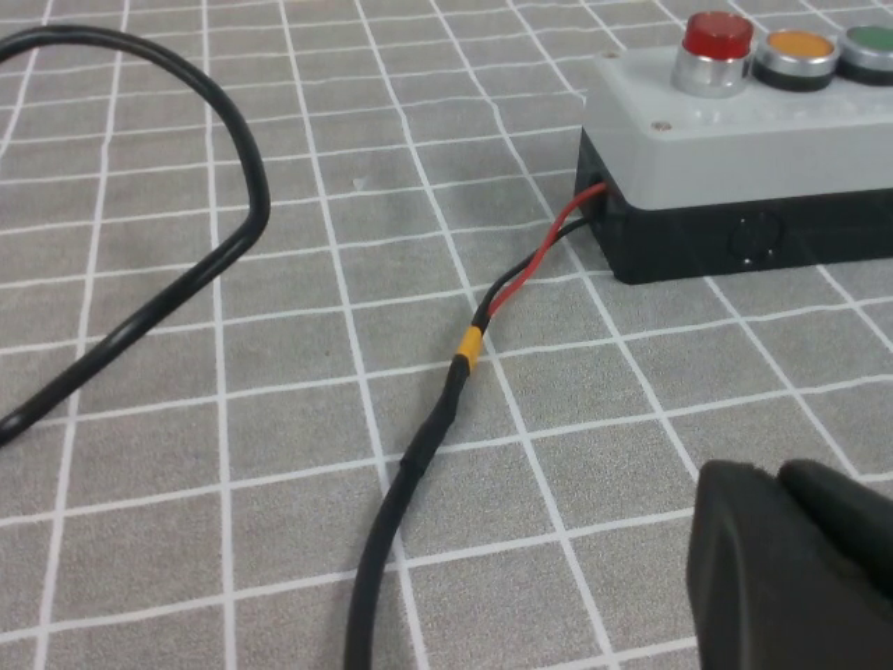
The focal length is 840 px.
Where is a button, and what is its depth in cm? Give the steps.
Pixel: (796, 59)
Opposite edges: (756, 50), (835, 70)
Apparent span = sqrt((835 - 756)**2 + (70 - 50)**2) = 81 px
True span ~ 2.9 cm
Depth = focal length * true span / apparent span = 840 * 2.9 / 81 = 30.1 cm
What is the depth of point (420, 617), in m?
0.23
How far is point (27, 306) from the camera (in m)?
0.33
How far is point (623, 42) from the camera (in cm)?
51.4
